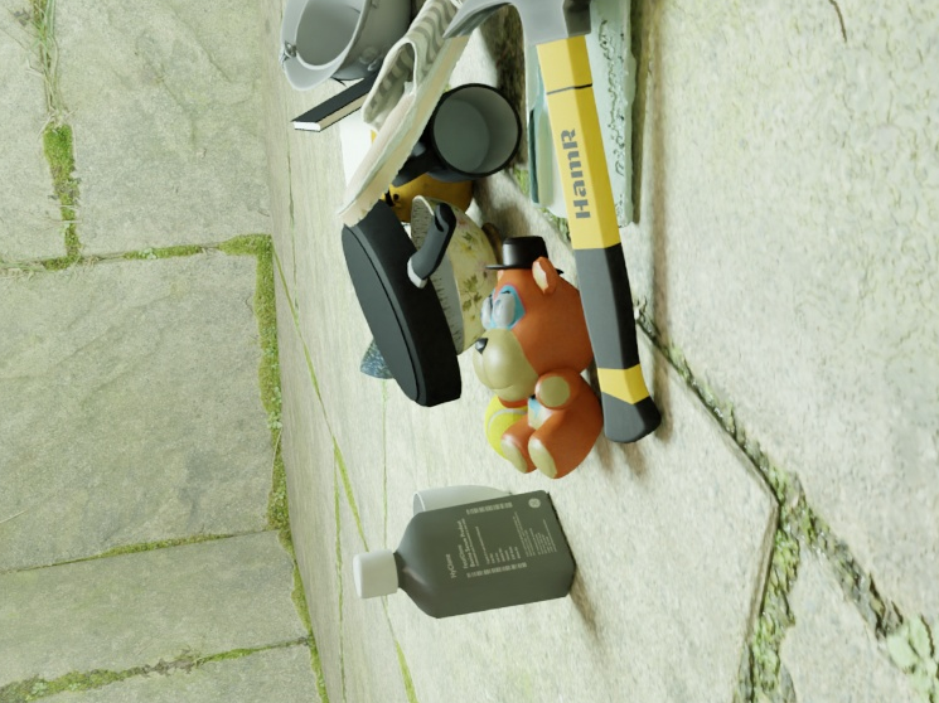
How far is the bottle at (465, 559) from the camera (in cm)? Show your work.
Edges: (354, 573), (567, 538)
True size ≈ 18.0 cm
Apparent size = √((567 − 354)² + (573 − 538)²) = 216 px
Focal length ≈ 1160 px
Depth = focal length × true size / apparent size = 1160 × 18.0 / 216 = 96.7 cm
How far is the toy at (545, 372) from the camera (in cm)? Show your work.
Edges: (509, 238), (554, 478)
True size ≈ 17.9 cm
Apparent size = √((554 − 509)² + (478 − 238)²) = 244 px
Depth = focal length × true size / apparent size = 1160 × 17.9 / 244 = 85.1 cm
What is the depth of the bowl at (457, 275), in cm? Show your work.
Edges: (416, 197), (474, 343)
True size ≈ 14.1 cm
Apparent size = √((474 − 416)² + (343 − 197)²) = 157 px
Depth = focal length × true size / apparent size = 1160 × 14.1 / 157 = 104.2 cm
